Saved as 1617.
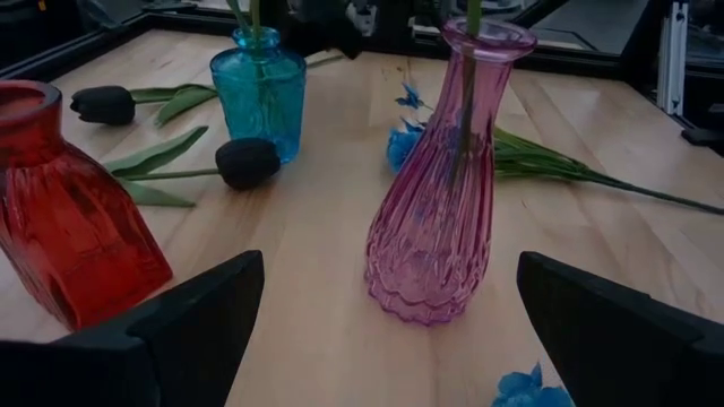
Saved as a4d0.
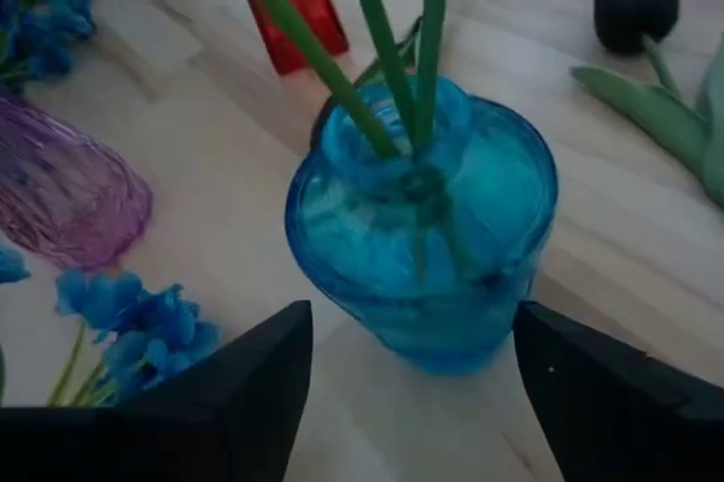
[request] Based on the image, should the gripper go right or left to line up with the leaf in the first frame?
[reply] Left
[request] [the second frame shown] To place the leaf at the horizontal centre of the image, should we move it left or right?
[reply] Left
